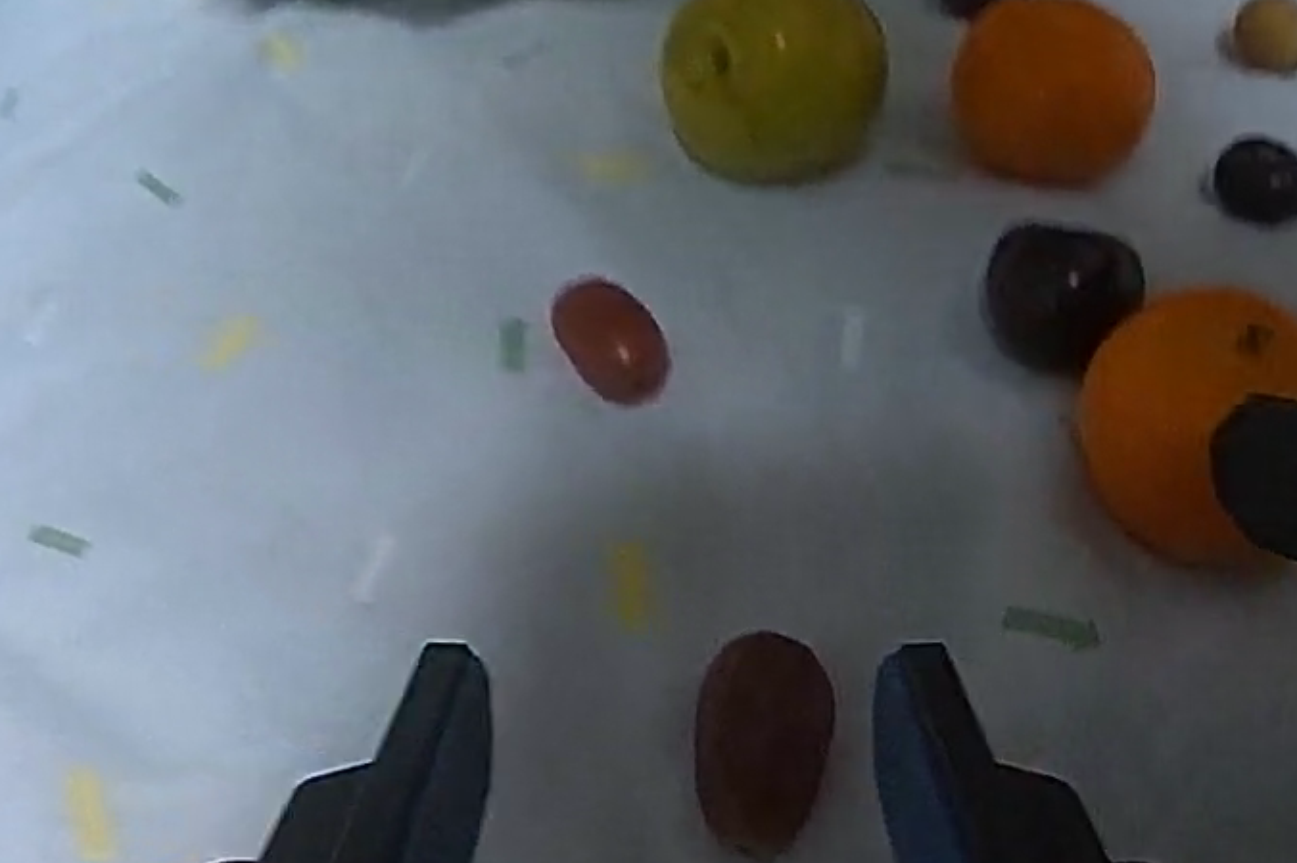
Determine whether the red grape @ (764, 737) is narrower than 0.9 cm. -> no
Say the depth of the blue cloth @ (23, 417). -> It's 22.9 cm away.
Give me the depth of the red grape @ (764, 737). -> Roughly 15.5 cm.
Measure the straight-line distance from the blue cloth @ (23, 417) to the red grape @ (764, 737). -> About 17.6 cm, straight-line.
